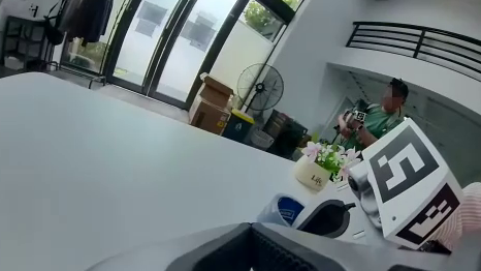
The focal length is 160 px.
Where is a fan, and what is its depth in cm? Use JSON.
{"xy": [256, 89], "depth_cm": 247.3}
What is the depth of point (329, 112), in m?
3.697
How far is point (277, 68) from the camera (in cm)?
268.3
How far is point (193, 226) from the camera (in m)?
0.187
